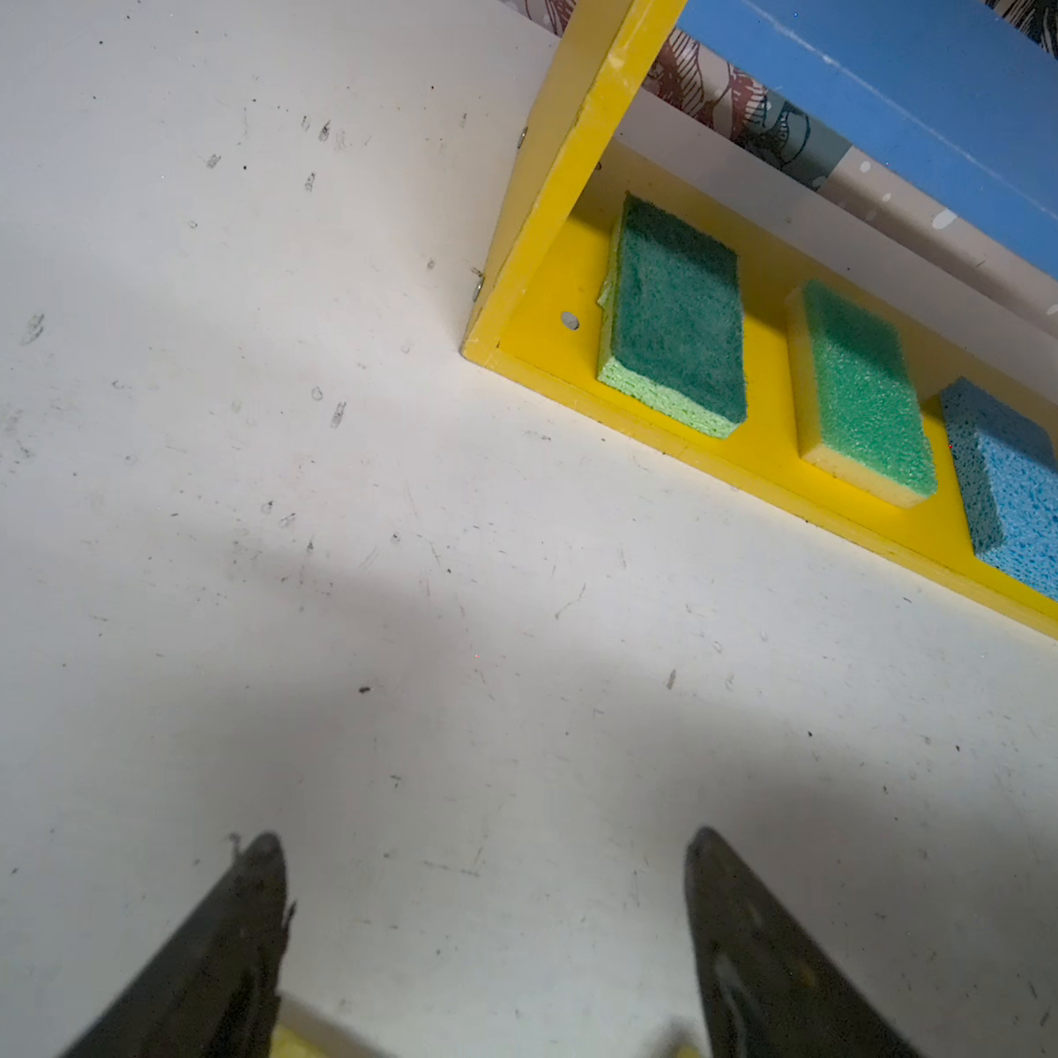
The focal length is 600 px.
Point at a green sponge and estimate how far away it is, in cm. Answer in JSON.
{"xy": [672, 343], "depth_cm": 26.6}
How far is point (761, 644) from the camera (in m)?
0.25
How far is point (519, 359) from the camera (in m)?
0.25
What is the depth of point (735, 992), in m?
0.08
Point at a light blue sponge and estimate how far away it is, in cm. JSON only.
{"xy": [1018, 504], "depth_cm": 33.2}
